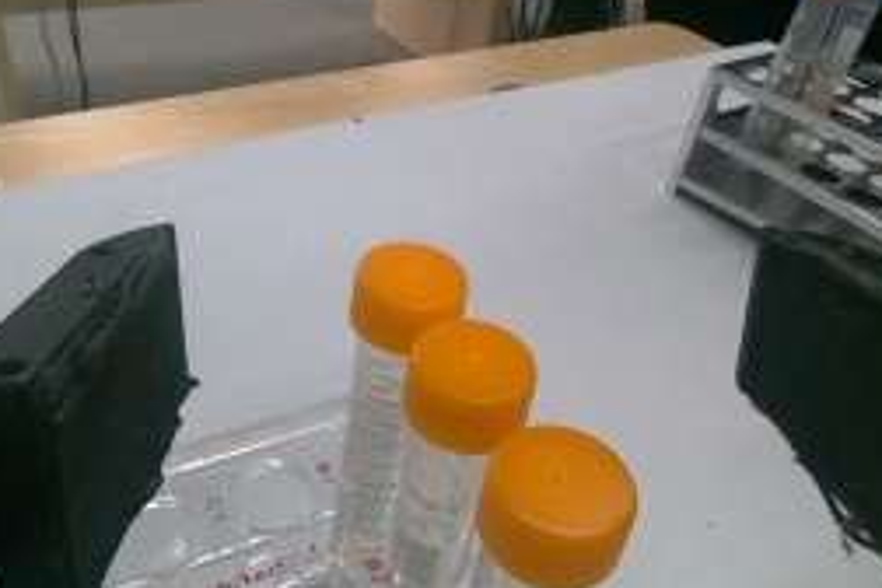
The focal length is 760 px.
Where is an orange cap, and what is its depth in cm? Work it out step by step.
Pixel: (558, 505)
Opposite edges: (483, 484), (629, 533)
Size in the image = sqrt((629 - 483)**2 + (533 - 484)**2) = 154 px
Physical size ~ 2.0 cm
Distance = focal length * physical size / size in the image = 760 * 2.0 / 154 = 9.9 cm
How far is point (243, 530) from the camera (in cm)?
15.1
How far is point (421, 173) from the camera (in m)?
0.404
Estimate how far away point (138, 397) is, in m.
0.081
